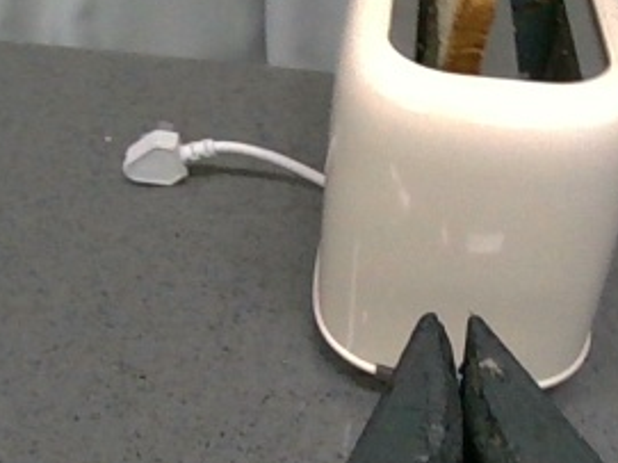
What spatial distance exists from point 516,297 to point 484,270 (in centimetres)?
2.1

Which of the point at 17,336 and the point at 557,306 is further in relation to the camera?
the point at 17,336

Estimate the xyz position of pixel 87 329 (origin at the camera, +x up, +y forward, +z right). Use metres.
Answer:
(-0.049, 0.468, -0.111)

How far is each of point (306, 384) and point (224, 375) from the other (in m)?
0.04

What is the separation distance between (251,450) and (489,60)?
0.20 metres

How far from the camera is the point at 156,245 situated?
1.704ft

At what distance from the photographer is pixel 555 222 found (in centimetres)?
36.2

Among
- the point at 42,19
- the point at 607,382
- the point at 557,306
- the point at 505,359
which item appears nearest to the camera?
the point at 505,359

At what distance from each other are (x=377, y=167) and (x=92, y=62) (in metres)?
0.38

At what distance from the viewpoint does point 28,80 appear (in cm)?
65.4

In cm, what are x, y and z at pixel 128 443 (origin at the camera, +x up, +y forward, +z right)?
(-9.4, 41.4, -7.9)

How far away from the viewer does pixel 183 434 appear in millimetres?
419

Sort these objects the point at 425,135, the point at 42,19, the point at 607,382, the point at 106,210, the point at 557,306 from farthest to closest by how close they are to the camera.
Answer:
the point at 42,19, the point at 106,210, the point at 607,382, the point at 557,306, the point at 425,135

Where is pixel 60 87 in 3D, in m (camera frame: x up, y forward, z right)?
(0.102, 0.650, -0.175)

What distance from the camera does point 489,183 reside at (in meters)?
0.35

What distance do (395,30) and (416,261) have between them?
99 mm

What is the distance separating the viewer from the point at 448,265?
379 millimetres

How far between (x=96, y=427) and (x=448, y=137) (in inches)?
8.17

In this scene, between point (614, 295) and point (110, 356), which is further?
point (614, 295)

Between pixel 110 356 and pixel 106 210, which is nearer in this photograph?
pixel 110 356

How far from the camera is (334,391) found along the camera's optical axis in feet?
1.44

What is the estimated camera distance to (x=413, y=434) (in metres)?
0.08

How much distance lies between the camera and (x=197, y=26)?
2.239ft
